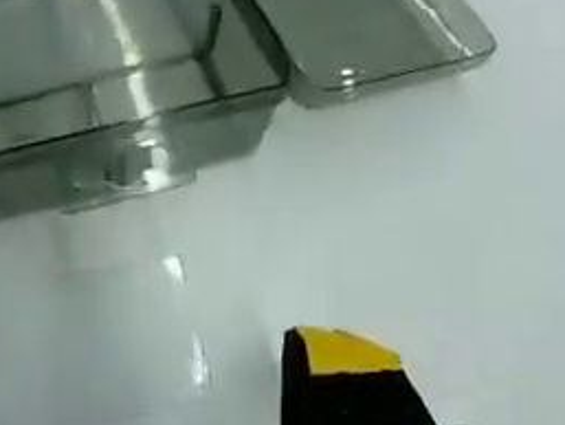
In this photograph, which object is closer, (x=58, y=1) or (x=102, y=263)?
(x=58, y=1)

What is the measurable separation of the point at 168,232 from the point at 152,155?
3.0 centimetres

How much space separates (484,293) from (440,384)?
0.135 ft

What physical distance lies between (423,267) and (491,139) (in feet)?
0.260

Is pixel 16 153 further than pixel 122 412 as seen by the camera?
No

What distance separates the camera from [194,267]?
15.4cm

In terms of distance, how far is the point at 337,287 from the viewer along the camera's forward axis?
6.52 inches

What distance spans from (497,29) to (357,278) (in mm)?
185

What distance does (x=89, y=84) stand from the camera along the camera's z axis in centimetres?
16.6

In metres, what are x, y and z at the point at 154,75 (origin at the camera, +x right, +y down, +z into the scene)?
(-0.050, -0.055, 0.175)

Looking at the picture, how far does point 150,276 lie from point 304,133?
0.270 ft

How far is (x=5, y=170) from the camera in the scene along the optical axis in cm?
10.7

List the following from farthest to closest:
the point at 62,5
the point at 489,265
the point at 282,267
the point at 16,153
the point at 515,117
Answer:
the point at 515,117
the point at 489,265
the point at 282,267
the point at 62,5
the point at 16,153

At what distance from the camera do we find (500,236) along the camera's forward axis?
19.3 centimetres

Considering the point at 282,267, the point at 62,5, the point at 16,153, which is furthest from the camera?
the point at 282,267

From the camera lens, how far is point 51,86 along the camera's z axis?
0.530 ft

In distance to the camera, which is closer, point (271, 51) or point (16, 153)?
point (16, 153)

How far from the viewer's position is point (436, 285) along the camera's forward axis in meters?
0.177

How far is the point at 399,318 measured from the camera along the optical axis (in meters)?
0.168

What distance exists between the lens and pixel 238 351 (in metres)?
0.148

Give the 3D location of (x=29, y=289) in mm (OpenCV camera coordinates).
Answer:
(-80, 28, 135)

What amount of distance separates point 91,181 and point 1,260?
4.3 centimetres

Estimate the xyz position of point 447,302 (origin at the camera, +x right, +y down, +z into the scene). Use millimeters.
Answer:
(67, 37, 175)
